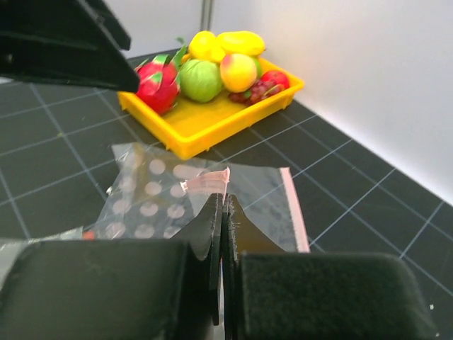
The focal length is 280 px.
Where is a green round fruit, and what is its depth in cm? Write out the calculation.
Pixel: (200, 74)
Opposite edges: (198, 59), (203, 102)
Apparent size = sqrt((203 - 198)**2 + (102 - 59)**2) = 43 px
Physical size ~ 9.0 cm
Distance = focal length * physical size / apparent size = 280 * 9.0 / 43 = 58.6 cm
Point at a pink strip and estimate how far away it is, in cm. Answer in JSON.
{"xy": [293, 201], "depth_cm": 47.7}
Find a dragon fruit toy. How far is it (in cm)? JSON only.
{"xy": [159, 86], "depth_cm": 51.5}
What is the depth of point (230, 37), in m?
0.65
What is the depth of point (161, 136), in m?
0.51
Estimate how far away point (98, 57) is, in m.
0.17
